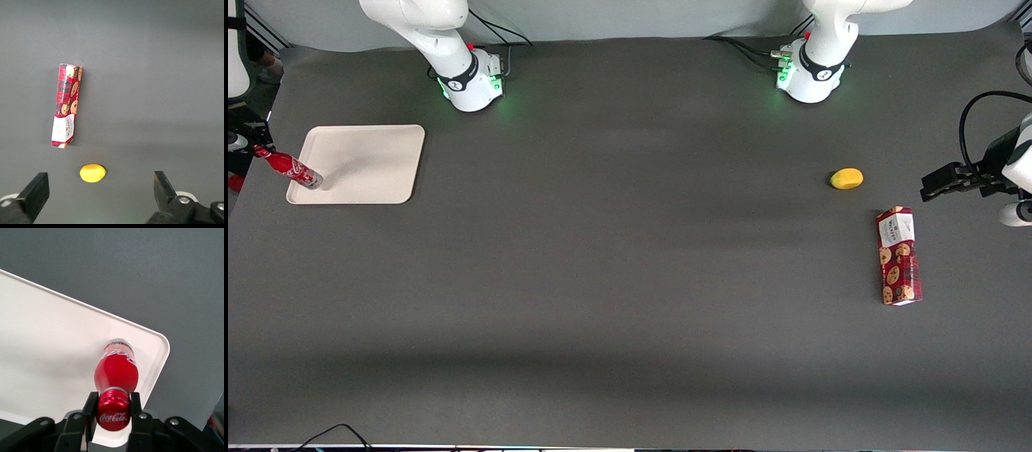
Which has the lower depth value, the bottle at (115, 373) or the tray at (33, 349)?
The bottle.
Which has the lower depth value, point (124, 432) or point (134, 235)?
Point (134, 235).
Which has the lower depth value, point (133, 425) or point (162, 308)?
Point (133, 425).
